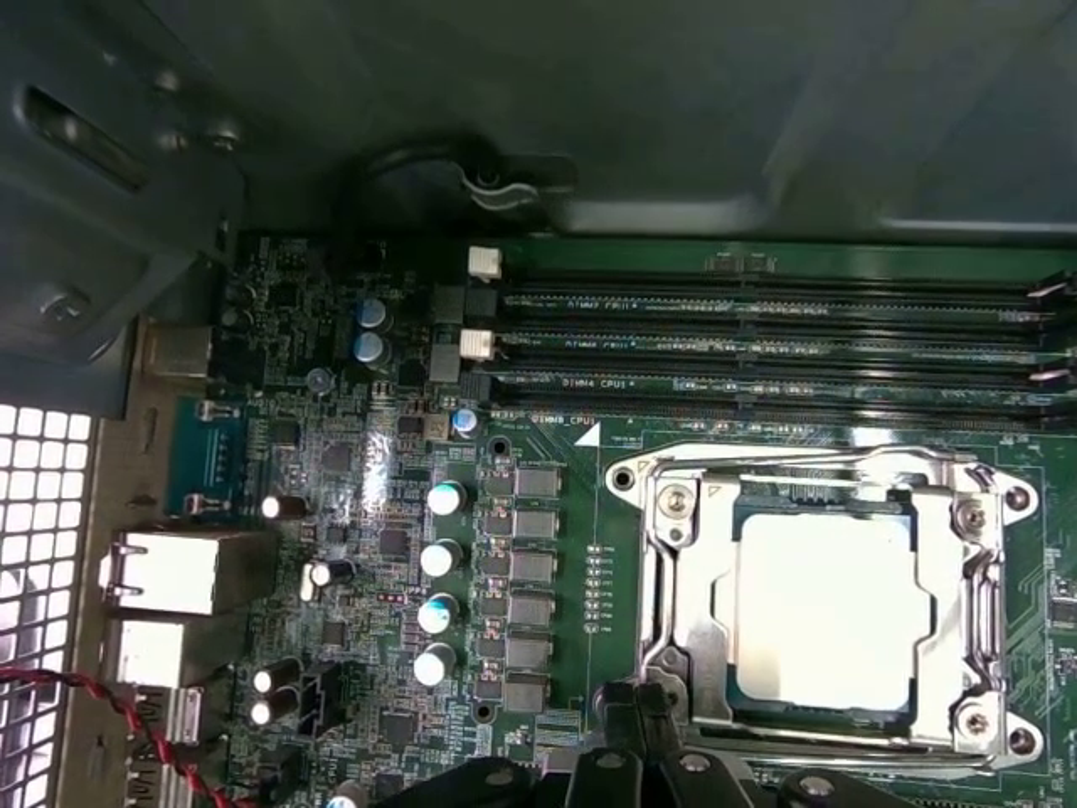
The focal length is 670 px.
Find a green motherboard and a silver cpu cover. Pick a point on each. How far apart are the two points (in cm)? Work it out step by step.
Green motherboard: pixel (724, 344), depth ≈ 16.8 cm
Silver cpu cover: pixel (825, 615), depth ≈ 15.8 cm
Difference in the image plane ≈ 6.9 cm
Depth difference = 16.8 − 15.8 = 1.0 cm
Distance = √(difference in the image plane² + depth difference²) = √(6.9² + 1.0²) = 7.0 cm
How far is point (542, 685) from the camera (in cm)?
16.4
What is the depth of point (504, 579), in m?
0.167
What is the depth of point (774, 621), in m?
0.158
